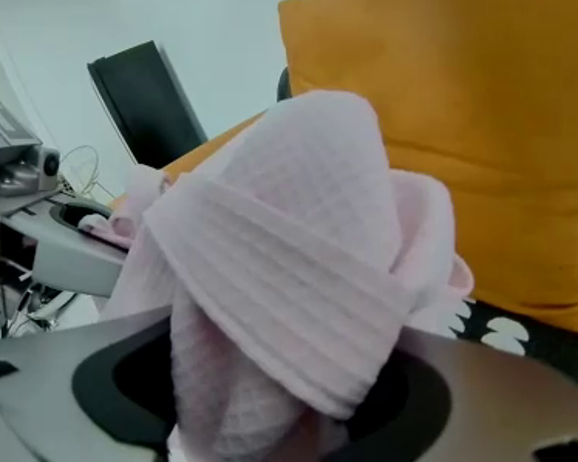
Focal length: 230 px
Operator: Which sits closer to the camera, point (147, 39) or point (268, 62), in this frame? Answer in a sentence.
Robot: Point (268, 62) is the nearer one.
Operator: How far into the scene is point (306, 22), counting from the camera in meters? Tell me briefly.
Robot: Roughly 0.236 metres from the viewpoint.
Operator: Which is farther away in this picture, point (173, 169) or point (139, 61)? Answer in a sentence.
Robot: That would be point (139, 61).
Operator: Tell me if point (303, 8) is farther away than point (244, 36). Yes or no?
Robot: no
